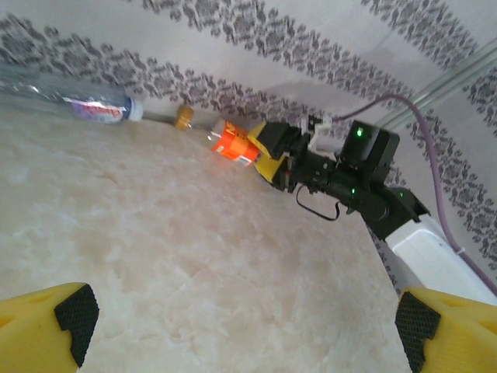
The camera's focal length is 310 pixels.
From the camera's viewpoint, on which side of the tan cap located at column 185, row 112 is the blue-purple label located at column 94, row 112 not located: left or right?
right
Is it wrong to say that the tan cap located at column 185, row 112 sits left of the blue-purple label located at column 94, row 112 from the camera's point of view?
yes
